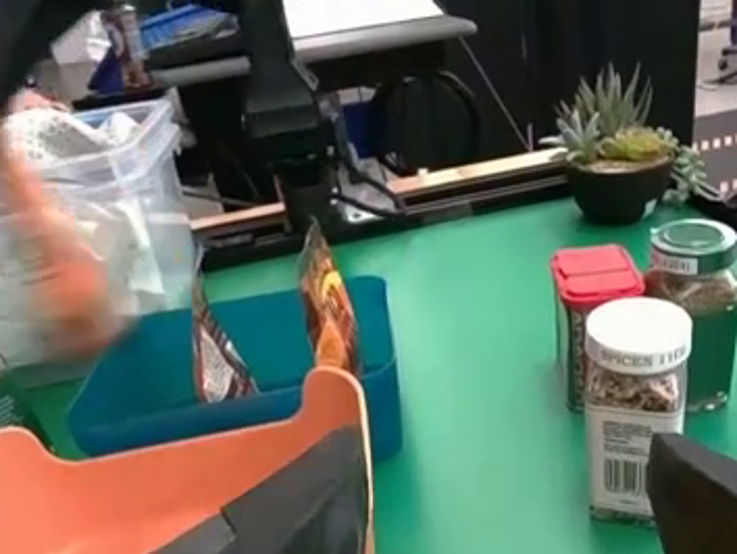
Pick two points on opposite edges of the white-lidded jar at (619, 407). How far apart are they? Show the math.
Physical size: about 4.2 cm
Edges: (585, 406), (683, 409)
Size in pixels = sqrt((683 - 585)^2 + (409 - 406)^2) = 98 px
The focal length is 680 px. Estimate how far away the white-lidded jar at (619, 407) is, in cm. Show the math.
Distance from the camera = focal length * physical size / size in pixels = 680 * 4.2 / 98 = 29.1 cm
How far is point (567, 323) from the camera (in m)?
0.395
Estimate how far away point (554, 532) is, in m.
0.342
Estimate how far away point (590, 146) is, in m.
0.644
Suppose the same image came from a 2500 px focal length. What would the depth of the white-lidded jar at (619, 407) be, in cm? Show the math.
Distance from the camera = focal length * physical size / size in pixels = 2500 * 4.2 / 98 = 107.1 cm
